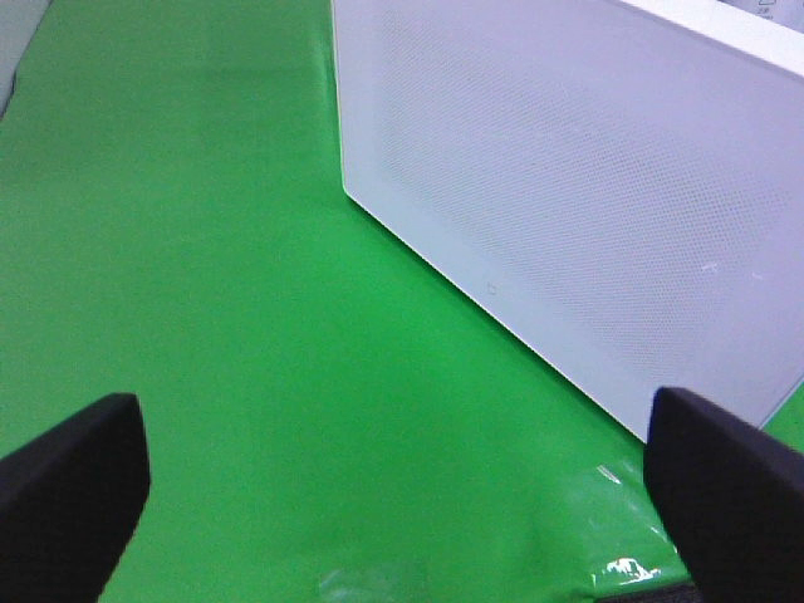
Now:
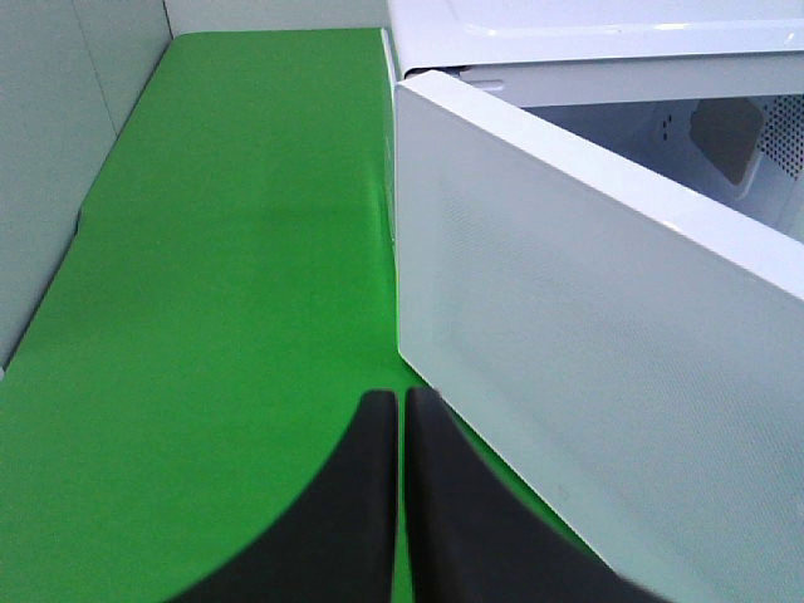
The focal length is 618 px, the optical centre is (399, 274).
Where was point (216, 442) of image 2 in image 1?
[174, 270]
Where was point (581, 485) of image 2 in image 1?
[507, 277]
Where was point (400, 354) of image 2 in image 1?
[346, 193]
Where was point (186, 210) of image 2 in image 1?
[127, 71]
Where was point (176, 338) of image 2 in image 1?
[127, 185]
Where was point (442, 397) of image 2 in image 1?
[385, 226]
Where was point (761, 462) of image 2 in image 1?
[649, 206]
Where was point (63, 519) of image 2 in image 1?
[31, 336]
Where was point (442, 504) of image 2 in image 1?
on the gripper
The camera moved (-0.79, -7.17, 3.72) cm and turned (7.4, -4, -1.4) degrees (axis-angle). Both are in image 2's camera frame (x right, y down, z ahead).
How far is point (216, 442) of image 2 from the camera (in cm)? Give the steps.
In image 1: (174, 270)
Lens distortion: small
Corrected for the turn = (174, 270) rotated by (-7.4, 4, 1.4) degrees = (220, 344)
Shift in y = 344 - 442 = -98 px
Pixels from centre = 344 - 274 = 70 px
Depth = (focal length × move down - pixels from centre × move ahead) / shift = (618 × (-7.17) - 70 × 3.72) / (-98) = (-4431.06 - 260.4) / (-98) = -4691.46 / (-98) = 47.9 cm
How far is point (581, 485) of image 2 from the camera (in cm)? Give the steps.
In image 1: (507, 277)
Lens distortion: small
Corrected for the turn = (507, 277) rotated by (-7.4, 4, 1.4) degrees = (552, 361)
Shift in y = 361 - 485 = -124 px
Pixels from centre = 361 - 274 = 87 px
Depth = (focal length × move down - pixels from centre × move ahead) / shift = (618 × (-7.17) - 87 × 3.72) / (-124) = (-4431.06 - 323.64) / (-124) = -4754.7 / (-124) = 38.3 cm
